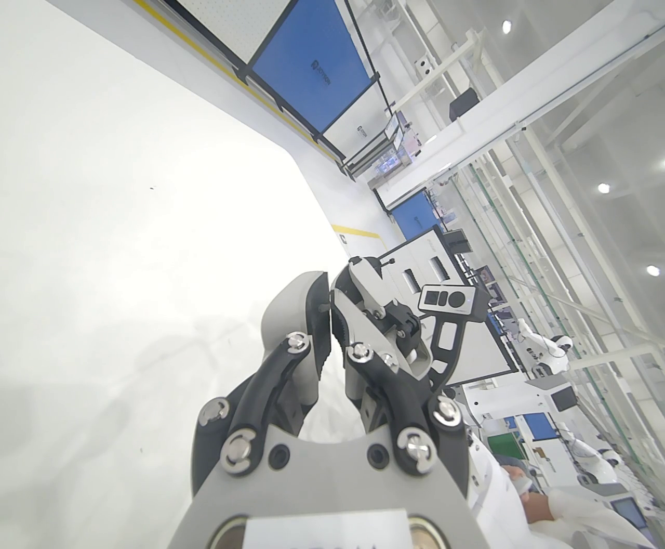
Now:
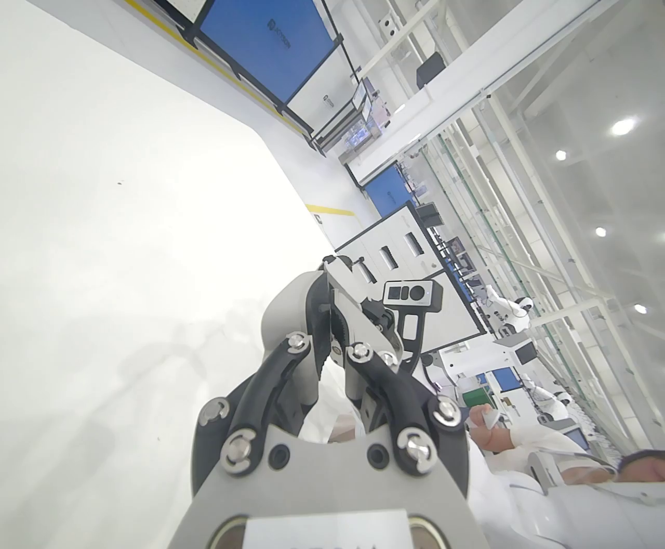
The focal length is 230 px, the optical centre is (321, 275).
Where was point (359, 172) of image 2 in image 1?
[387, 197]
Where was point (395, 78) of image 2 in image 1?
[428, 112]
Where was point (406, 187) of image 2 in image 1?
[434, 214]
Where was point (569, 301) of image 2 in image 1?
[615, 344]
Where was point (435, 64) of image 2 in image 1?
[468, 98]
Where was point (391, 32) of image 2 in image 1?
[427, 71]
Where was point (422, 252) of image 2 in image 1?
[447, 278]
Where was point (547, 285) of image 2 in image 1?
[589, 325]
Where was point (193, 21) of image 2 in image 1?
[247, 62]
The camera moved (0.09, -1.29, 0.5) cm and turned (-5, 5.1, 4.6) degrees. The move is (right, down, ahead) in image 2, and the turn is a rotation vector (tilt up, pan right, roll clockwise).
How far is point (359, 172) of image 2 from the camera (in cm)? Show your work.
Match in image 1: (387, 197)
Lens distortion: small
With the camera's turn undone = (387, 197) rotated by (5, -5.1, -4.6) degrees = (360, 171)
Disparity in x = 360 − 359 = 1 px, too small to triangulate
Depth ≈ 347.0 cm
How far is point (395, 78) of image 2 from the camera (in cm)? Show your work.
Match in image 1: (428, 112)
Lens distortion: small
With the camera's turn undone = (428, 112) rotated by (5, -5.1, -4.6) degrees = (396, 79)
Disparity in x = 396 − 395 = 1 px, too small to triangulate
Depth ≈ 342.5 cm
